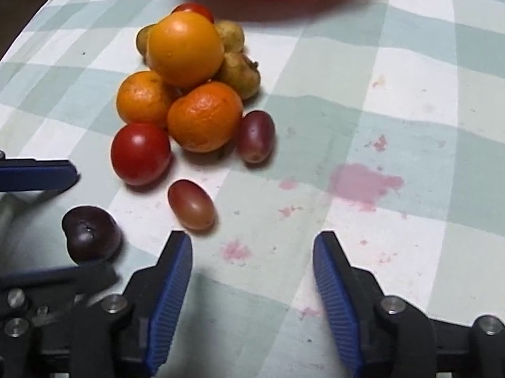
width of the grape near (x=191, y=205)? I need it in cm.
1.6 centimeters
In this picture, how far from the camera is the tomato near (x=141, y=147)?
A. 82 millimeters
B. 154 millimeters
B
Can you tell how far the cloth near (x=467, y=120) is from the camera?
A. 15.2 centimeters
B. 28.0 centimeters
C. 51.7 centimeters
A
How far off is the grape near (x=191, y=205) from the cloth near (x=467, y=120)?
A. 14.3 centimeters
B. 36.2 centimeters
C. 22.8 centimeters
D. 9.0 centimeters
A
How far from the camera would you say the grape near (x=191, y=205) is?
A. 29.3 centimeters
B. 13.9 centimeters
B
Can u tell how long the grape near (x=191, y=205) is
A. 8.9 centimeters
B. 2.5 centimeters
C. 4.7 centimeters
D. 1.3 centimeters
B
